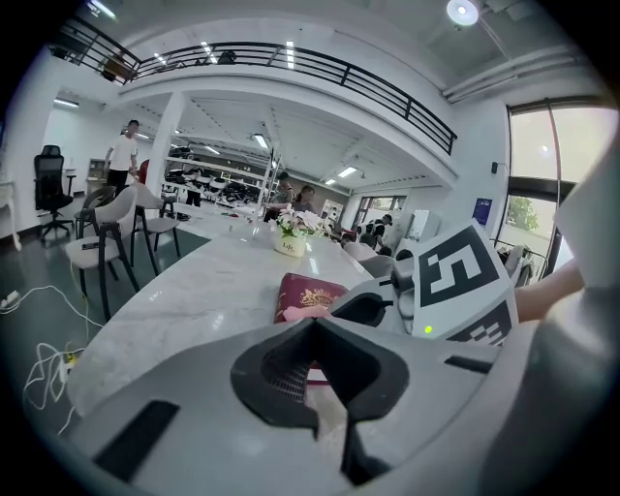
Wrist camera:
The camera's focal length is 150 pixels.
Question: Is the book @ column 312, row 289 less than 0.5 m from the camera? Reply YES or NO.
Answer: YES

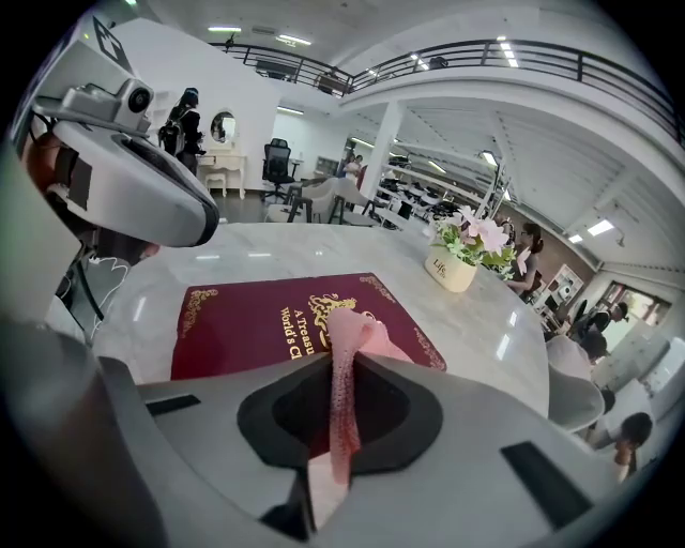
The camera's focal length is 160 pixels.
Question: Is the book @ column 250, row 317 less than 0.058 m from the camera? Reply YES or NO.
Answer: NO

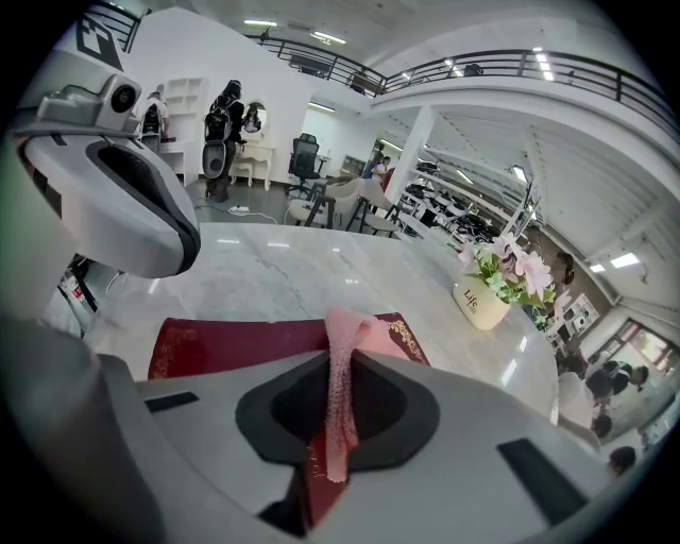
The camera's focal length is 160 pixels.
Question: Is the maroon book @ column 244, row 345 less than 0.17 m from the camera? Reply YES or NO.
Answer: YES

